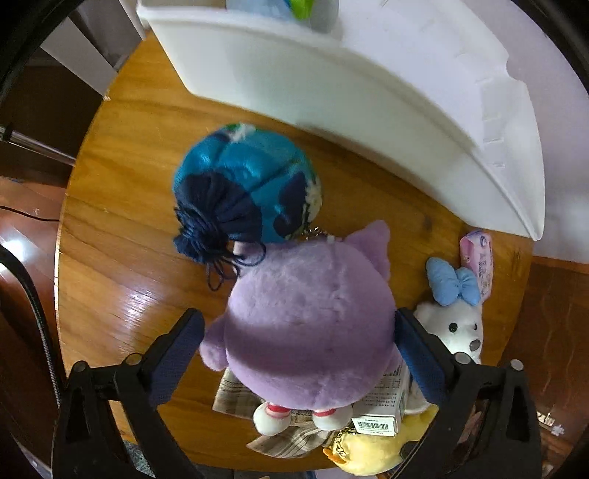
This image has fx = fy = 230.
If you measured from the camera, would the point at (215,384) or the round purple plush seen at (309,324) be closer?
=> The round purple plush seen at (309,324).
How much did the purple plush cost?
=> I can't tell its price from the photo.
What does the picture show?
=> A black gripper is positioned around a round purple plush on a wooden table, with a blue drawstring pouch, other small toys and a white container nearby.
So how far is the round purple plush seen at (309,324) from the point at (346,340)?
=> ~1.9 cm.
what's the gap in depth from the point at (370,366) to the point at (330,204)
=> ~8.1 cm.
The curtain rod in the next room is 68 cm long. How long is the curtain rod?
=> The curtain rod is 68 cm long.
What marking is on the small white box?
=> It has a barcode printed on it.
